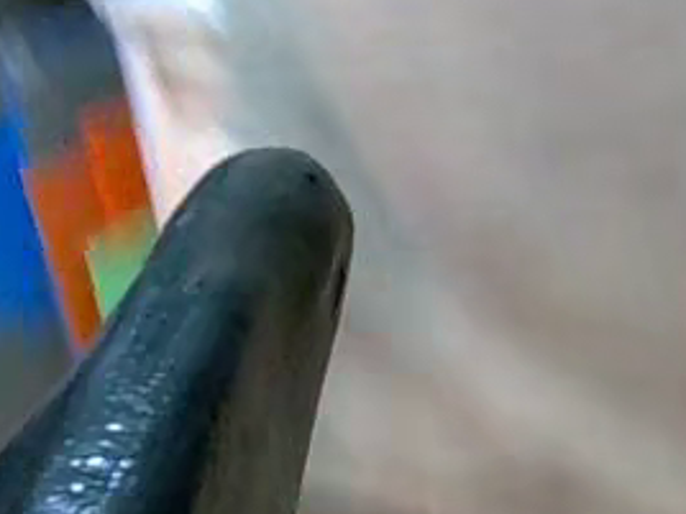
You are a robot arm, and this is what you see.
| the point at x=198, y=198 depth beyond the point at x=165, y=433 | 0.03 m |
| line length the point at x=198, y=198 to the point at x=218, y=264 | 0.02 m |
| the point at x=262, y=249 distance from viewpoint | 0.08 m |
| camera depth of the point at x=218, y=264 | 0.07 m |
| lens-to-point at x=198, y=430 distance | 0.06 m |
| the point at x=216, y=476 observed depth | 0.07 m |
